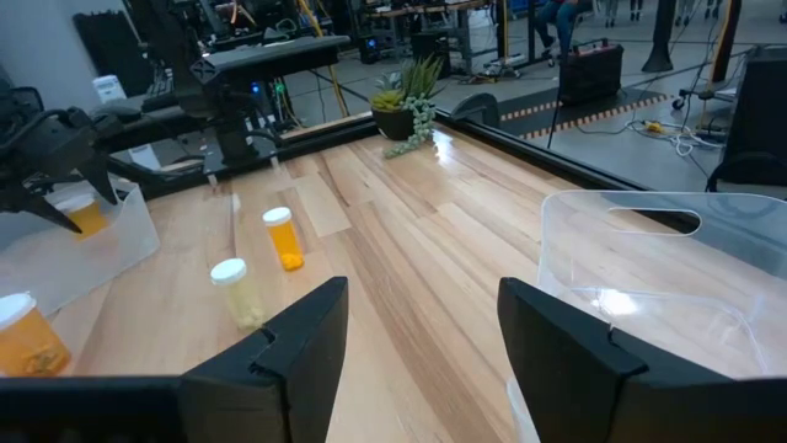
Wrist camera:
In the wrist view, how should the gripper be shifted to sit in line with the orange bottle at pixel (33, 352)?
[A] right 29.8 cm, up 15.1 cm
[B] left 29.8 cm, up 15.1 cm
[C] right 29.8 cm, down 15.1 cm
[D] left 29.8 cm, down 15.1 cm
D
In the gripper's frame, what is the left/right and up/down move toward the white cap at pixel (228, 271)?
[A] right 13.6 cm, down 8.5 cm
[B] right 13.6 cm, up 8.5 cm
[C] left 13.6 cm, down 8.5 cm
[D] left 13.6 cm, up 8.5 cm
C
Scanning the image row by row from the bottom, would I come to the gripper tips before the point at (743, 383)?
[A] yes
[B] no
B
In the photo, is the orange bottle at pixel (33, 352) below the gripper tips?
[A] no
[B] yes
B
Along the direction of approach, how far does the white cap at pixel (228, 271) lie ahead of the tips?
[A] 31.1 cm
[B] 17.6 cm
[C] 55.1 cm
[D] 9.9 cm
B
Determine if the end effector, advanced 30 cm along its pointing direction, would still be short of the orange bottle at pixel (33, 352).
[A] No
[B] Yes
A
